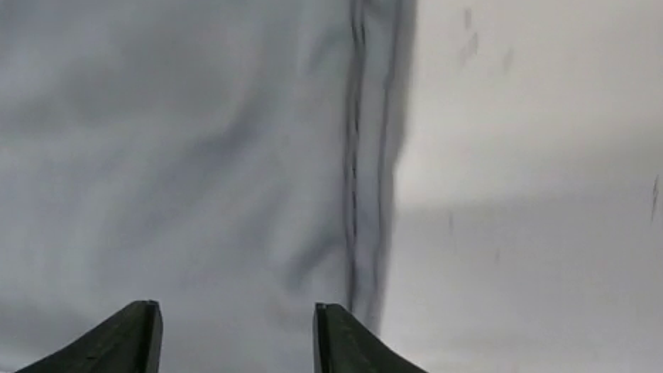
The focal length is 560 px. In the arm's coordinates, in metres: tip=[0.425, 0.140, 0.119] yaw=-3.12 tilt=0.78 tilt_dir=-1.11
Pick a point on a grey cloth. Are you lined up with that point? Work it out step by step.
Grey cloth: at (66, 114)
Where the gripper would land if it went straight down: (337, 250)
Gap right in the picture: about -0.140 m
Gap up in the picture: about 0.060 m
Picture right, in the arm's axes = (cos(yaw), sin(yaw)) = (cos(-3.12), sin(-3.12)) = (-1.000, -0.022)
Picture up, in the arm's axes = (-sin(yaw), cos(yaw)) = (0.022, -1.000)
Move = gap right * picture right + gap up * picture up = -0.140 * (-1.000, -0.022) + 0.060 * (0.022, -1.000) = (0.141, -0.057) m
Goal = tip + move = (0.425, 0.140) + (0.141, -0.057) = (0.566, 0.083) m
Distance to move = sqrt(0.141^2 + (-0.057)^2) = 0.152 m
Lined up (within 0.02 m)? 0.152 >= 0.02, so no
